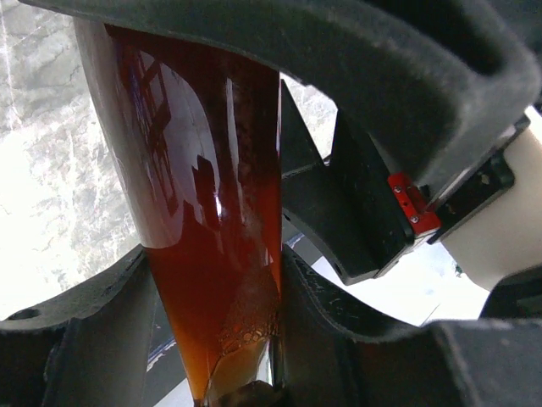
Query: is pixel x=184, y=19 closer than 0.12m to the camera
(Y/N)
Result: Y
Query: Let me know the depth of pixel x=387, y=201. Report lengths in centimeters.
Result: Looks like 11.9cm.
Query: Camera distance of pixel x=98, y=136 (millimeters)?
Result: Estimated at 220mm.
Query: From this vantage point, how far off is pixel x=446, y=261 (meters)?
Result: About 0.814m.
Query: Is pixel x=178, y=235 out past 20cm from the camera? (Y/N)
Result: N
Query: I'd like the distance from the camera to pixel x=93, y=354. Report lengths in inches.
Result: About 2.7in.
